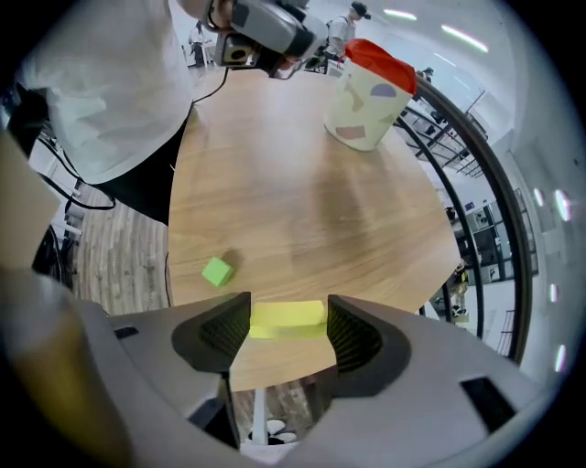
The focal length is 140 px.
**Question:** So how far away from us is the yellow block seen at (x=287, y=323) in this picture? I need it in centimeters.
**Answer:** approximately 9.4 cm

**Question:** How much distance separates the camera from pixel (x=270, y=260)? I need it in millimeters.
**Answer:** approximately 218 mm

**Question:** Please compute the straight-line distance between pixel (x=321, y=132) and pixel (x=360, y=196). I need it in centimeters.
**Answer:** approximately 22.3 cm

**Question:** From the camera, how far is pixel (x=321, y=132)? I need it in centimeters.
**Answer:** approximately 34.2 cm

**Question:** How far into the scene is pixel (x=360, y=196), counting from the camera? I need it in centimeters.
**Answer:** approximately 28.5 cm

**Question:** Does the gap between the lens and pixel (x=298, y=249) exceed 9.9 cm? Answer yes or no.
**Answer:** yes

